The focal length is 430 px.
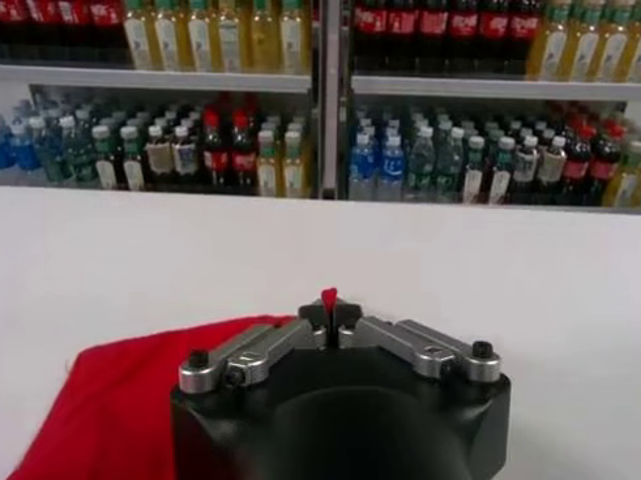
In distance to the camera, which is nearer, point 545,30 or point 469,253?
point 469,253

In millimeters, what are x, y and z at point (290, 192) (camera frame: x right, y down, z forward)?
(-81, -131, 1206)

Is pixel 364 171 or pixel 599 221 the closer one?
pixel 599 221

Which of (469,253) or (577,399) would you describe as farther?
(469,253)

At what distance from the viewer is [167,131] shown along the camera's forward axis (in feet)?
3.845

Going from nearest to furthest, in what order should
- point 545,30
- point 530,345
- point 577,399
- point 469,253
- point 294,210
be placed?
point 577,399 → point 530,345 → point 469,253 → point 294,210 → point 545,30

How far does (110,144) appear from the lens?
1.172 metres

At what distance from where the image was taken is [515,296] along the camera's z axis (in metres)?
0.241

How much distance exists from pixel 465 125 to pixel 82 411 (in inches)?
47.97

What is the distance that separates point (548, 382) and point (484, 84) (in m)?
0.973

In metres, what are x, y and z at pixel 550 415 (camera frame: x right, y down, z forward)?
(0.097, 0.074, 0.176)

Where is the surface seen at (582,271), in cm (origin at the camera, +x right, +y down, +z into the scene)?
(16.4, 2.0, 26.1)

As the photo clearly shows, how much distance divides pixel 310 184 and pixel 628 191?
87.8 cm

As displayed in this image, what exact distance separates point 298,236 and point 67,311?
13.8 cm

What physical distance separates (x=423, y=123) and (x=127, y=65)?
75.8cm

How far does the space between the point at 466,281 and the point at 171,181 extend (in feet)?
3.607

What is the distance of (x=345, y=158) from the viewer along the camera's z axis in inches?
43.18

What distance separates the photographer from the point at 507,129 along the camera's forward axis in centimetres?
121.7

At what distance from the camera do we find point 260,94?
4.237 ft

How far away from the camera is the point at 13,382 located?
193 millimetres

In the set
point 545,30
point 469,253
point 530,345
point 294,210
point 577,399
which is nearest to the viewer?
point 577,399

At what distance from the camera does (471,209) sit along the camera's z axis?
328mm

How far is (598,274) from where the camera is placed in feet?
0.850
